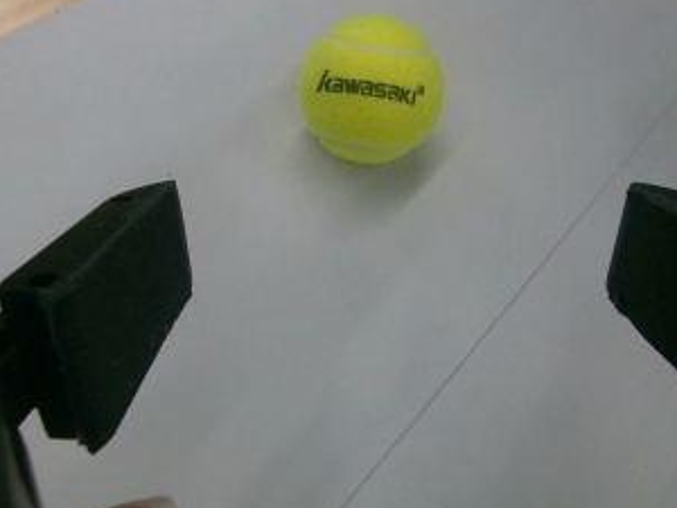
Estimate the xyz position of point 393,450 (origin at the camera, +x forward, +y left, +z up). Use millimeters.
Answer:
(189, -22, -76)

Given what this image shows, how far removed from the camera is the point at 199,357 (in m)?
0.202

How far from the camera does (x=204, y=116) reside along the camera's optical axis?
0.262 m

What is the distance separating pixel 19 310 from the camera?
0.065 m

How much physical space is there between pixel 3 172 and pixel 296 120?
14.2cm

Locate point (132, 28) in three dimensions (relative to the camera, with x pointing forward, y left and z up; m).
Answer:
(0.291, 0.120, 0.132)

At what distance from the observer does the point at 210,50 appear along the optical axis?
28.4cm

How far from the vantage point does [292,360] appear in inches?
8.01

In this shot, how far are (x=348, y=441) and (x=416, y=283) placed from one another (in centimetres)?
7.4

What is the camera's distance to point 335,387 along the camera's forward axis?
0.199 meters

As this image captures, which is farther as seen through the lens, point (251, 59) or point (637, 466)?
point (251, 59)

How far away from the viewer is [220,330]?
0.208 meters

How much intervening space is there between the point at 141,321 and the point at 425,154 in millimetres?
200

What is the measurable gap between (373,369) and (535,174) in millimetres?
137

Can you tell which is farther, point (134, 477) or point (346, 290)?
point (346, 290)

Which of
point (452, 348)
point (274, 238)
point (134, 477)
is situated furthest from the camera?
point (274, 238)

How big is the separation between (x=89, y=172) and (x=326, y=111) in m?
0.121

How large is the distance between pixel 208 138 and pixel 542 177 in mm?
176

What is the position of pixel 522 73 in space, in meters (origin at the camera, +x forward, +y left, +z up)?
(0.288, -0.111, 0.109)

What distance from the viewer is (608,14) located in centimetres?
31.7

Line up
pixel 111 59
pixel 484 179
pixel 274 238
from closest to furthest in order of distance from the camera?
pixel 274 238, pixel 484 179, pixel 111 59

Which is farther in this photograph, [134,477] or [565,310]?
[565,310]

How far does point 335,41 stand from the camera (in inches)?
8.10
